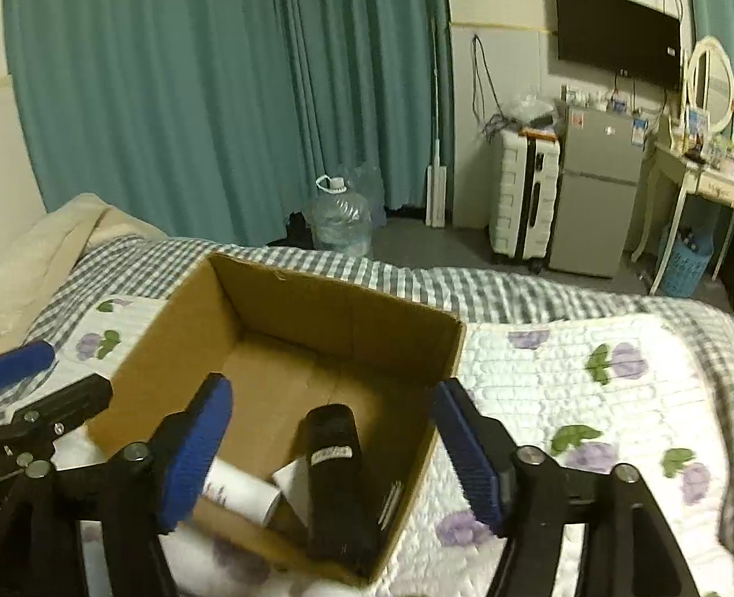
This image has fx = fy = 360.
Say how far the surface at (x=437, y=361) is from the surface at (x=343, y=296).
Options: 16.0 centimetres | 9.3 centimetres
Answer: 9.3 centimetres
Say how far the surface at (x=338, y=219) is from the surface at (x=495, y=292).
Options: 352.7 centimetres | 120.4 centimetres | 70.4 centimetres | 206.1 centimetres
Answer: 120.4 centimetres
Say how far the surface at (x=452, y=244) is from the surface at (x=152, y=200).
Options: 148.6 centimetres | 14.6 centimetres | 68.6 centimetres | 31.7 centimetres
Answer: 148.6 centimetres
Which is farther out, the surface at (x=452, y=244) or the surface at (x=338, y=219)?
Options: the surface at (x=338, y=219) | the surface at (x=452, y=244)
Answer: the surface at (x=452, y=244)
